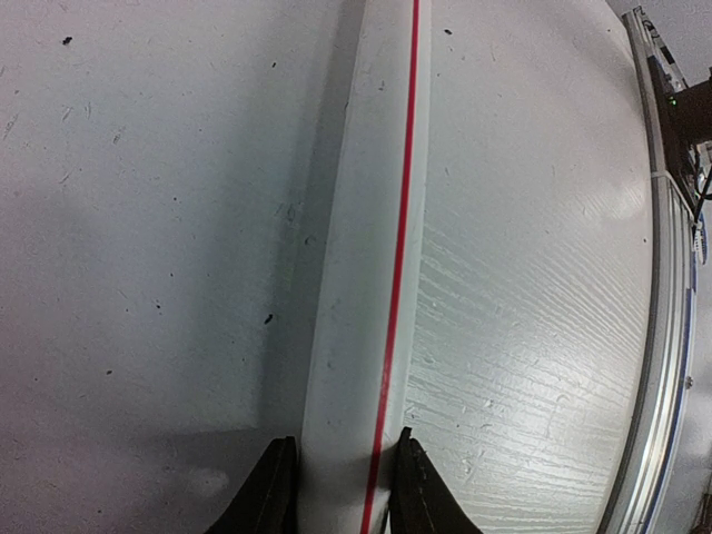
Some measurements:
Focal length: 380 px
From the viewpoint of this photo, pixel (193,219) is 3.7 inches away.
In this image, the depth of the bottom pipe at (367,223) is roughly 4.0 inches.
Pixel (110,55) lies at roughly 3.4 inches from the camera.
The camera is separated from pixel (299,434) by 3.8 inches.
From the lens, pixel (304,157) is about 4.3 inches away.
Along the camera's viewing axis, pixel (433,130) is 5.3 inches out.
